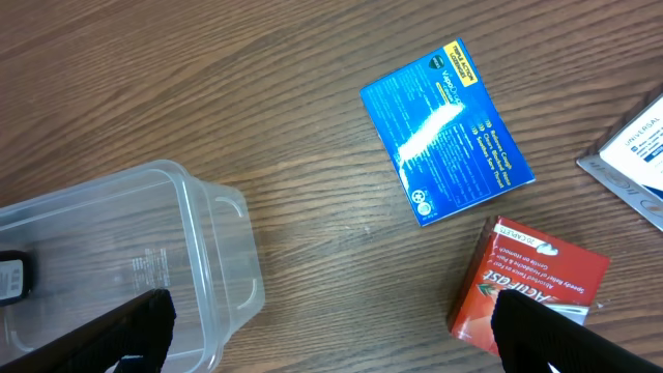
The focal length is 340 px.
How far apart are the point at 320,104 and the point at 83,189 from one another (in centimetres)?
18.6

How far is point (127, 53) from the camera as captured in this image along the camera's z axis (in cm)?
34.3

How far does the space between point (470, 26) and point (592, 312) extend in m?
0.230

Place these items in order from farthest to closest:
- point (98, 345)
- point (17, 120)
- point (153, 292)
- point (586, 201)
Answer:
point (17, 120) > point (586, 201) > point (153, 292) > point (98, 345)

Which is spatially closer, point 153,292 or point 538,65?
point 153,292

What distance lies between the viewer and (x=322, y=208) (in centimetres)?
28.4

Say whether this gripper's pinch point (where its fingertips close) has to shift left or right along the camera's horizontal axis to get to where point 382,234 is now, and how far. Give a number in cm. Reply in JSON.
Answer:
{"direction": "right", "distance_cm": 4.4}

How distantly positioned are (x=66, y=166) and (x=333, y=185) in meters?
0.288

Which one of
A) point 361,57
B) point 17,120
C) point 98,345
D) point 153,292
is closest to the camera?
point 98,345

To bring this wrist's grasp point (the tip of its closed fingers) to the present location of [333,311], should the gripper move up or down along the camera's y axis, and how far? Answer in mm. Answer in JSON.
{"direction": "down", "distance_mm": 69}

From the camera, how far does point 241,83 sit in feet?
1.017

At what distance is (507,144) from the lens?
8.85 inches

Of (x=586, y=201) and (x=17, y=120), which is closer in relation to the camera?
(x=586, y=201)

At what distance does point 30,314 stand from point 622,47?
58.2 centimetres

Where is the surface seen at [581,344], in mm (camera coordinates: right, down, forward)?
(48, 30, 63)

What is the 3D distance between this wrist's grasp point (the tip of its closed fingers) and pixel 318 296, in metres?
0.193

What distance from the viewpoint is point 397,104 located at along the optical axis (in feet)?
0.810

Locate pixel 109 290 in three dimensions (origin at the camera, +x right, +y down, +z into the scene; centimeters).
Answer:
(-21.5, 10.3, 32.6)

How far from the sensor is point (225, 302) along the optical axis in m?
0.222

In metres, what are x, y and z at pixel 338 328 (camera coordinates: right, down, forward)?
(0.008, 0.117, 0.273)

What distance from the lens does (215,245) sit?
22.8 centimetres

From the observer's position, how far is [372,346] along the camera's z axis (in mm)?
266

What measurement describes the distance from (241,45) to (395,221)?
8.39 inches

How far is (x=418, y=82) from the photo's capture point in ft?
0.800

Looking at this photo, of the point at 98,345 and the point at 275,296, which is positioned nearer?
the point at 98,345

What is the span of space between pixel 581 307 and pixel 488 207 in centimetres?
8.4

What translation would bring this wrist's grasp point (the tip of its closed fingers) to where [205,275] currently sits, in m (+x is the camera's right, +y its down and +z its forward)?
(-0.074, 0.019, 0.106)
